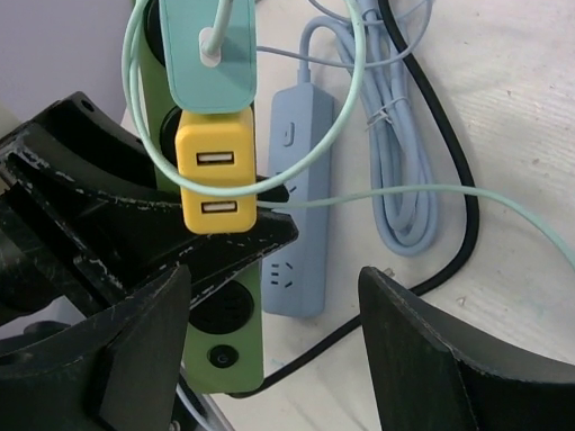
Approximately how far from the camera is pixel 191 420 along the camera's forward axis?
41.4 cm

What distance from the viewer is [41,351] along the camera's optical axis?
78 millimetres

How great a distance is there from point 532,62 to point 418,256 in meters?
0.128

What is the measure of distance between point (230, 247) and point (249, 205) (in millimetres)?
53

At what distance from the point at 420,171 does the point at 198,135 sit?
0.161m

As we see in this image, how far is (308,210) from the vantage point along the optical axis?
1.046ft

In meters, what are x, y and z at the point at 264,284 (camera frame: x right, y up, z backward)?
(-0.017, -0.052, -0.336)

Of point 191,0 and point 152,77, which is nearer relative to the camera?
point 191,0

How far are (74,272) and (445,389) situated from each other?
16.3 cm

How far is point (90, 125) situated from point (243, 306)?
11.7 centimetres

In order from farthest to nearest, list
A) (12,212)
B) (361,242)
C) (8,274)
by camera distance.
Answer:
(361,242), (8,274), (12,212)

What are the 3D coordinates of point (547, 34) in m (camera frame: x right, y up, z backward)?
(0.143, 0.100, -0.246)

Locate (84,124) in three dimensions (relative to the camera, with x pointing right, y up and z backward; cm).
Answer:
(-9.8, 4.4, -21.2)

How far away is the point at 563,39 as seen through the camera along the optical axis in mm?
240

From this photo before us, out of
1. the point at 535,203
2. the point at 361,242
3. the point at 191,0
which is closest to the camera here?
the point at 191,0

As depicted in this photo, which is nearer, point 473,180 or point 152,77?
point 152,77

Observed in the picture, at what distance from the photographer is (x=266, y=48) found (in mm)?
399

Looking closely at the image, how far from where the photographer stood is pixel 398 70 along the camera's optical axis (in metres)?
0.286

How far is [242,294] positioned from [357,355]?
122 millimetres

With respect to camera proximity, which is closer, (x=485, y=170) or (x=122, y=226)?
(x=122, y=226)

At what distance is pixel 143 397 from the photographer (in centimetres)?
9.8

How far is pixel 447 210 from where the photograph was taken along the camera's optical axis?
0.274m

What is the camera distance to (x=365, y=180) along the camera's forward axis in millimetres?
317
